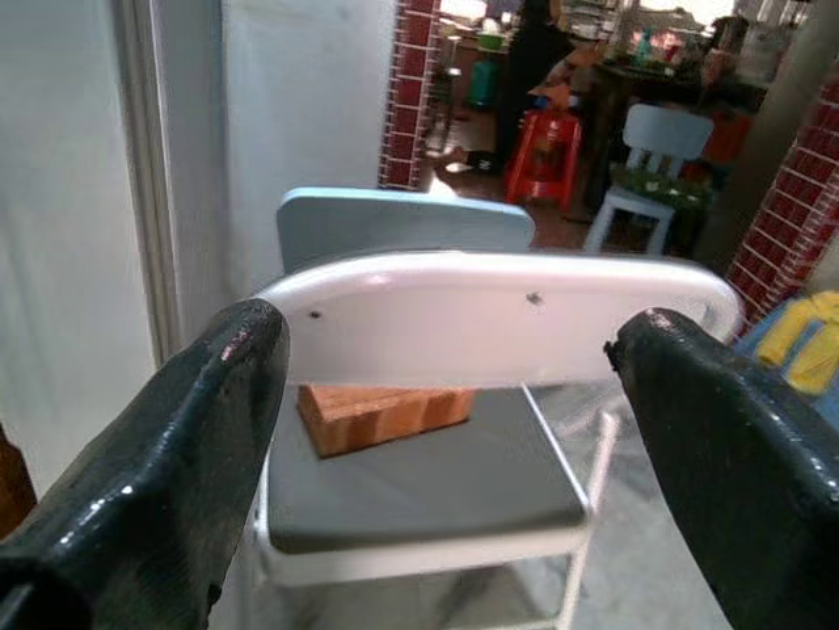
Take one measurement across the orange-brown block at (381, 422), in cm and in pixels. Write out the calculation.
Actual size ≈ 19.8 cm
Edges: (303, 420), (456, 424)
Apparent size = √((456 - 303)² + (424 - 420)²) = 153 px
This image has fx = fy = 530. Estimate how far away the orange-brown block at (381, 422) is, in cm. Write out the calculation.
Distance = focal length × actual size / apparent size = 530 × 19.8 / 153 = 68.6 cm
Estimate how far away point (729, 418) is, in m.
0.069
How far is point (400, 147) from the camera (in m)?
1.018
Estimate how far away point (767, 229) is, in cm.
126.0
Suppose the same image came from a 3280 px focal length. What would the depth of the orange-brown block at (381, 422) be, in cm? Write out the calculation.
Distance = focal length × actual size / apparent size = 3280 × 19.8 / 153 = 424.5 cm
